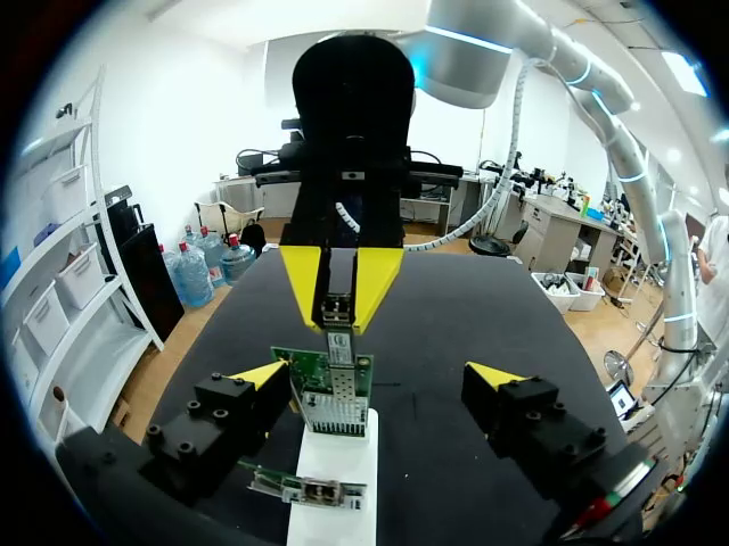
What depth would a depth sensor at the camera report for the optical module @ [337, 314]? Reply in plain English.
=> 4.3 inches or so.
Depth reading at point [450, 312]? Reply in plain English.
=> 16.1 inches or so.
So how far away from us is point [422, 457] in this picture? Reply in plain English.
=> It's about 7.8 inches away.
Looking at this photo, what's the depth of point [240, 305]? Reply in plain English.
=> The camera is 15.5 inches from point [240, 305].
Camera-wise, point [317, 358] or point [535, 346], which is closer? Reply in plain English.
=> Point [317, 358] is closer to the camera.
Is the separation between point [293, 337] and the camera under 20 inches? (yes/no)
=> Yes
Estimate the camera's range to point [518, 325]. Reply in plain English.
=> About 14.7 inches from the camera.
